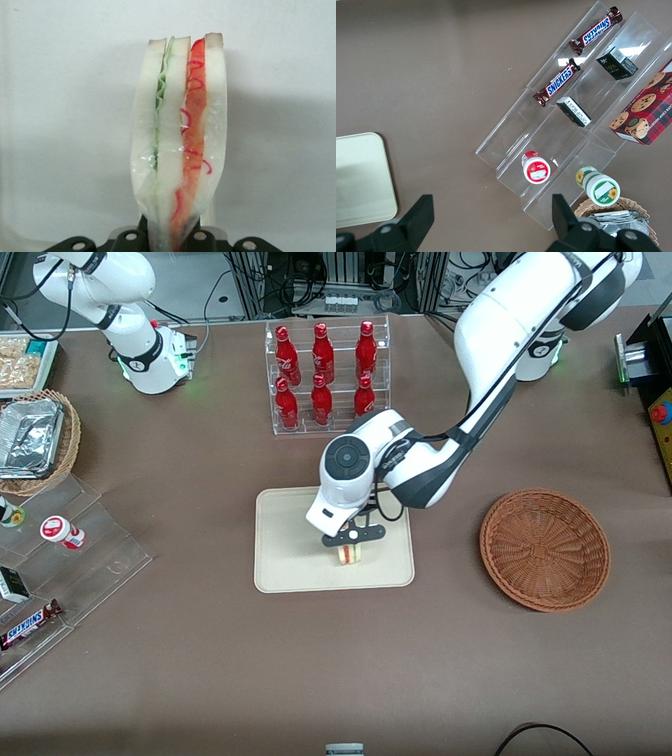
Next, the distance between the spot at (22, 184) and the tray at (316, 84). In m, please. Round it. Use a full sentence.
The spot at (22, 184) and the tray at (316, 84) sit about 0.26 m from each other.
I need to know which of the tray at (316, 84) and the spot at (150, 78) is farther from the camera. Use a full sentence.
Comparing how far the tray at (316, 84) and the spot at (150, 78) are from the camera, the farther is the tray at (316, 84).
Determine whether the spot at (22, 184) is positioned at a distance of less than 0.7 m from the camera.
Yep.
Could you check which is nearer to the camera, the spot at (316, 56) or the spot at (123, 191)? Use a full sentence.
For the spot at (316, 56) versus the spot at (123, 191), closer to the camera is the spot at (316, 56).
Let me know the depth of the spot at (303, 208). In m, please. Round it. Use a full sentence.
In camera coordinates, the spot at (303, 208) has a depth of 0.26 m.
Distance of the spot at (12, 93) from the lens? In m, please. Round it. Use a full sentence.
In camera coordinates, the spot at (12, 93) has a depth of 0.25 m.
